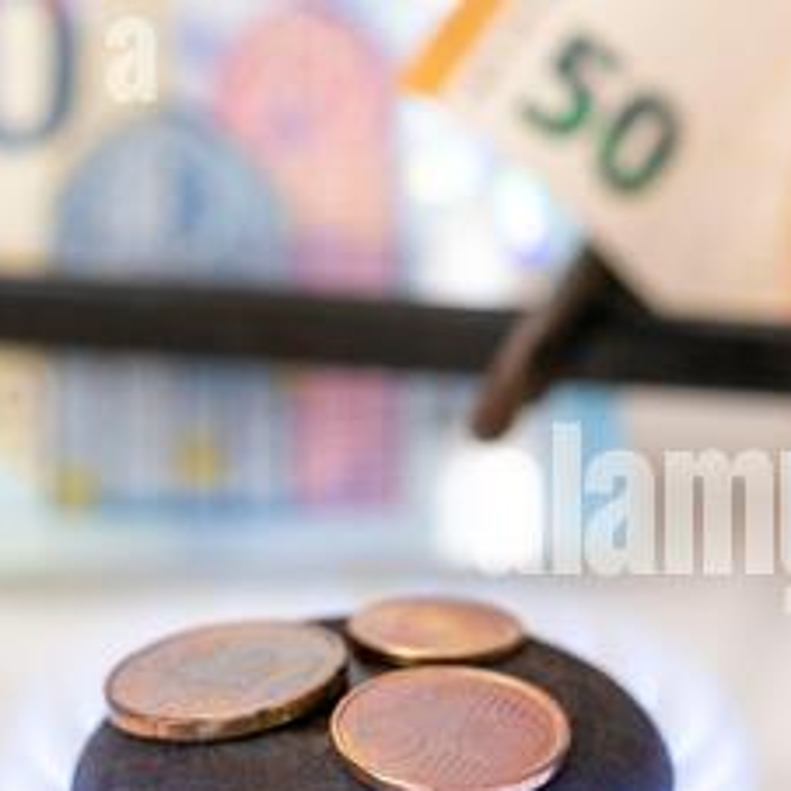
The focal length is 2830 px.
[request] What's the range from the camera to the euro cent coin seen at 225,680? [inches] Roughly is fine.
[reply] Roughly 10 inches
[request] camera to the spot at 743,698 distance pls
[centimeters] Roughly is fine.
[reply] Roughly 33 centimeters
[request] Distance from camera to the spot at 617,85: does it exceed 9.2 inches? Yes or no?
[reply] Yes
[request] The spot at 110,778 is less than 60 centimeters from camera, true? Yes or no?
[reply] Yes
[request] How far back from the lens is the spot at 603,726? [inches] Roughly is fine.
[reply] Roughly 10 inches
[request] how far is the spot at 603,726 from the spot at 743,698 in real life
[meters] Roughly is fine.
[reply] Roughly 0.08 meters
